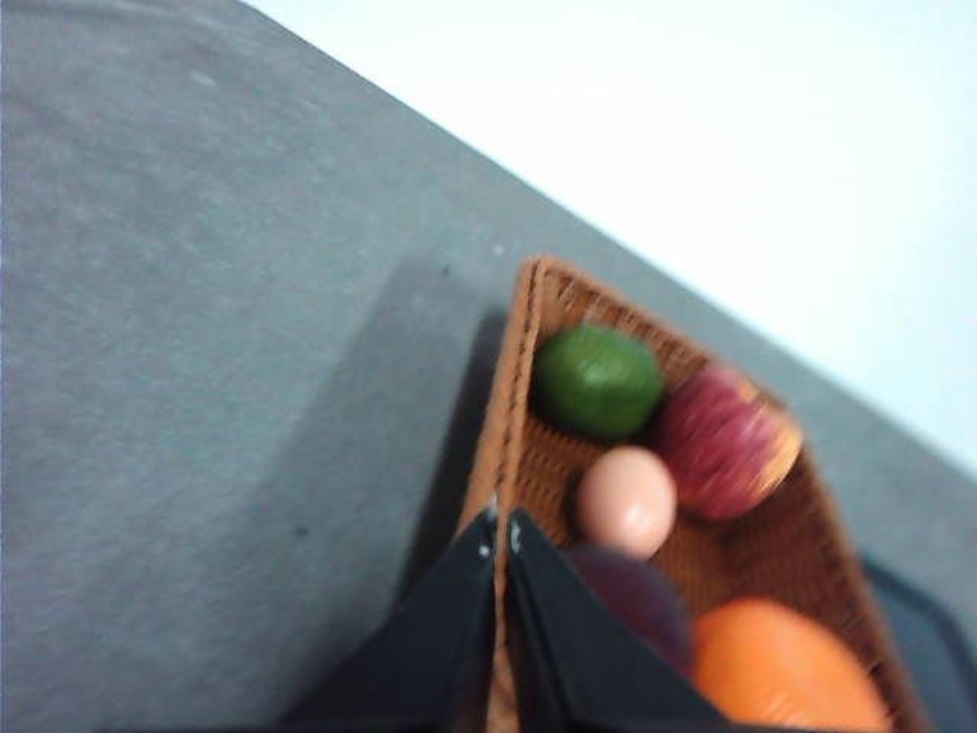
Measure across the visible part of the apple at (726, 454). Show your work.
Physical size ≈ 6.9 cm
Edge pixels: (666, 404), (772, 492)
Size in pixels = sqrt((772 - 666)^2 + (492 - 404)^2) = 138 px
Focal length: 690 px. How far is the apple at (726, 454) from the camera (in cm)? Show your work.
Depth = focal length * physical size / size in pixels = 690 * 6.9 / 138 = 34.5 cm
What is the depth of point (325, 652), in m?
0.223
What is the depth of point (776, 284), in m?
0.747
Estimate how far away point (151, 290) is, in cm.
30.2
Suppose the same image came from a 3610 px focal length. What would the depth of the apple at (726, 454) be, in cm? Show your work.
Depth = focal length * physical size / size in pixels = 3610 * 6.9 / 138 = 180.5 cm
